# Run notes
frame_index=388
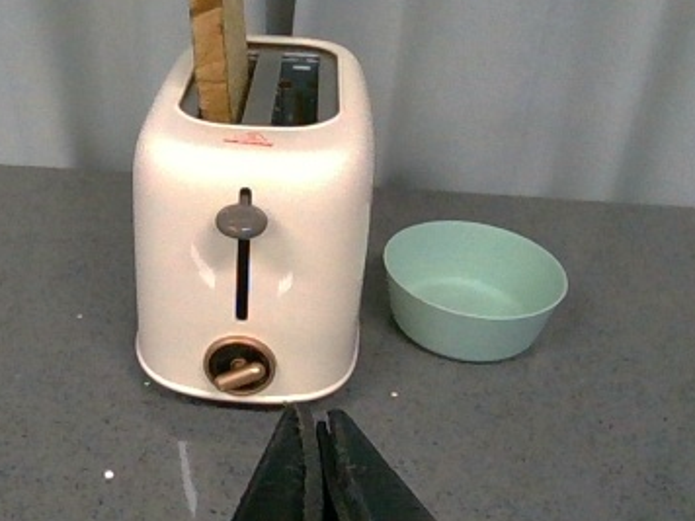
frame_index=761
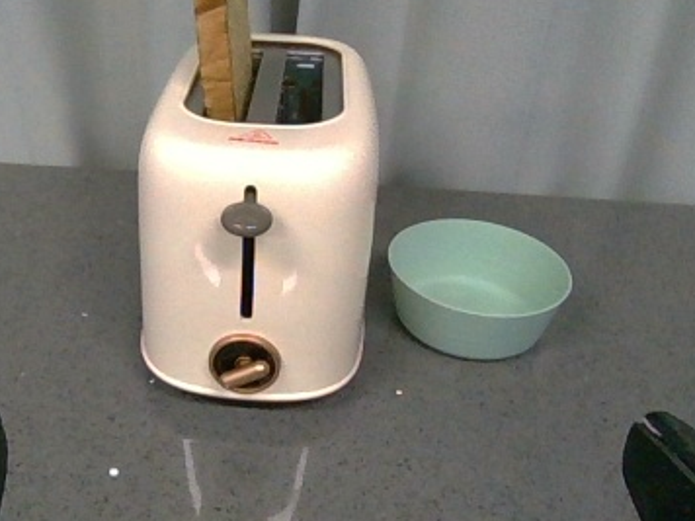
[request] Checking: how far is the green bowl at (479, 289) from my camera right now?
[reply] Its depth is about 0.582 m.
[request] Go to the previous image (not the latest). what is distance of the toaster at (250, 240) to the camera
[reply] Estimated at 0.377 m.
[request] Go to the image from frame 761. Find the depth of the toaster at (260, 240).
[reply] Estimated at 0.379 m.
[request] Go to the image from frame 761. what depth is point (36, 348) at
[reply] I'd estimate 0.478 m.
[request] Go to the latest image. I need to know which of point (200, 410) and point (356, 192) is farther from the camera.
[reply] It's point (200, 410).
